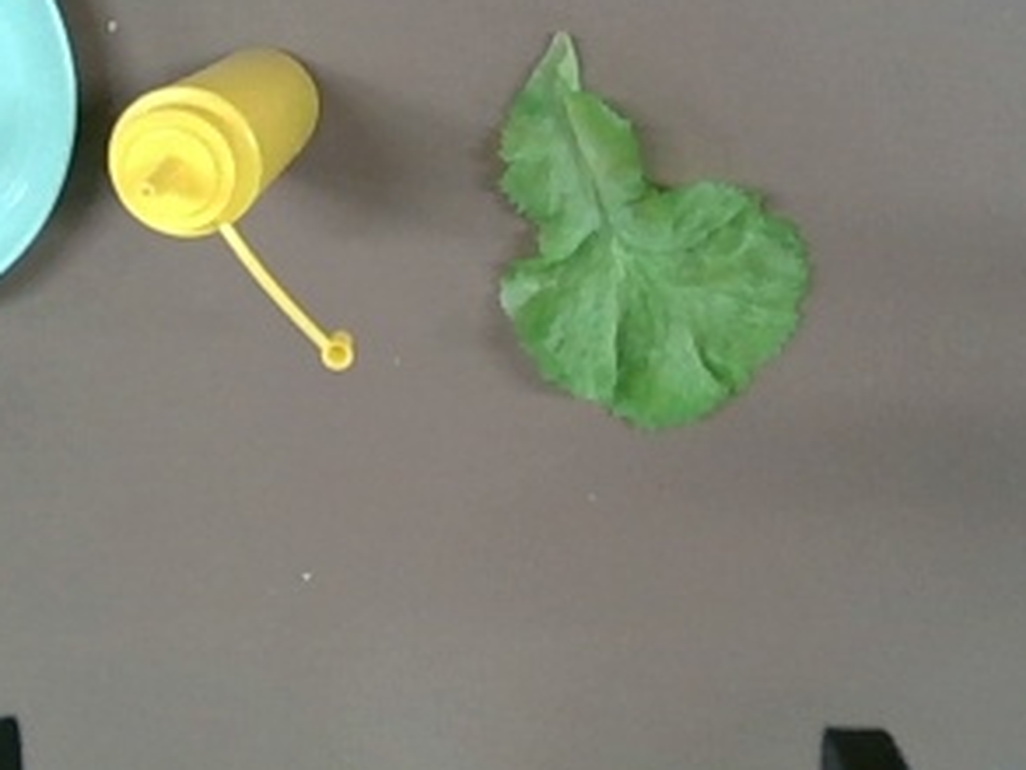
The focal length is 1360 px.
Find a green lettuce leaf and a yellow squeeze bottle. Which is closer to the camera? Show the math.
Green lettuce leaf: at (660, 295), depth ≈ 56.7 cm
Yellow squeeze bottle: at (208, 138), depth ≈ 40.7 cm
Depths: 40.7 < 56.7
Closer to the camera: yellow squeeze bottle
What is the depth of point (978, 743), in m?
0.637
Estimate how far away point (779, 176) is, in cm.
56.5
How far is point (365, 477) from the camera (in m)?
0.601
